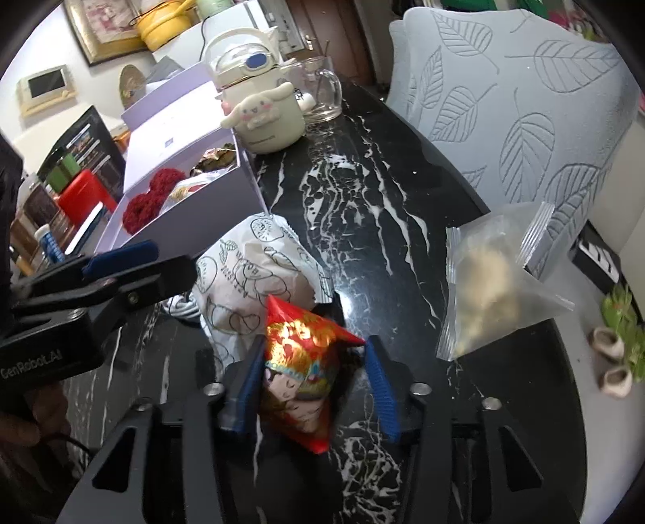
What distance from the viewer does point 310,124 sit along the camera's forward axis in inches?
13.73

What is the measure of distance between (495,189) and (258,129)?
31.2 cm

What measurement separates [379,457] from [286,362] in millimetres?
67

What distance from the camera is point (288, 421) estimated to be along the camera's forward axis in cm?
9.5

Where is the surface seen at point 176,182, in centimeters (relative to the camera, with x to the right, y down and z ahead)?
(-17.2, -11.3, 25.3)

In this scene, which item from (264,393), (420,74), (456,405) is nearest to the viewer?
(456,405)

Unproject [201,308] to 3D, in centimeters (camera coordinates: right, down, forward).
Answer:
(-6.2, 1.8, 12.1)

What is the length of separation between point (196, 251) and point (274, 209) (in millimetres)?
87

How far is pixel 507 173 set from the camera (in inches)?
8.68

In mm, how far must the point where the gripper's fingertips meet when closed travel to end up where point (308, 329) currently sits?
28

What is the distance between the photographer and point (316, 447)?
0.098 metres

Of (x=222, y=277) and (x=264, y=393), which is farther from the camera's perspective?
(x=222, y=277)

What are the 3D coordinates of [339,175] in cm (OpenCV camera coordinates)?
(2.2, -10.0, 23.5)

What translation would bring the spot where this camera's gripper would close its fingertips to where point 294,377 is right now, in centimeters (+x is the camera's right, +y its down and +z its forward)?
(-1.1, 0.6, -3.4)

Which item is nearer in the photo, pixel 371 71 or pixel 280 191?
pixel 280 191

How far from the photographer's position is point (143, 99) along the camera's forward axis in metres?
0.341

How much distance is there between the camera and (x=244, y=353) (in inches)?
4.59

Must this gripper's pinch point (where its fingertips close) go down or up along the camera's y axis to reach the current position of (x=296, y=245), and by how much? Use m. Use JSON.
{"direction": "up", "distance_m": 0.053}

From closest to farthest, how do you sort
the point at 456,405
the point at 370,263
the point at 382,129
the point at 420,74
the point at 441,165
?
the point at 456,405, the point at 370,263, the point at 441,165, the point at 382,129, the point at 420,74

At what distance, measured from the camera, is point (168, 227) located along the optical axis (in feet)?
0.628

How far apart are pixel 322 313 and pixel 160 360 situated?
0.139 meters

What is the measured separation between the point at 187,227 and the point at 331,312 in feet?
0.495

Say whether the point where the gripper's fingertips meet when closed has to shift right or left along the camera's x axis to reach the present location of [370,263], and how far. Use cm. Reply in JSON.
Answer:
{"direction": "right", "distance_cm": 3.4}

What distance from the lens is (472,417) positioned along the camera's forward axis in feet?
0.202

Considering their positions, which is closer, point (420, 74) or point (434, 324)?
point (434, 324)

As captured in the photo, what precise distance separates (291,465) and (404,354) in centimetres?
8.4

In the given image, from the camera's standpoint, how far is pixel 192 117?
34.1cm
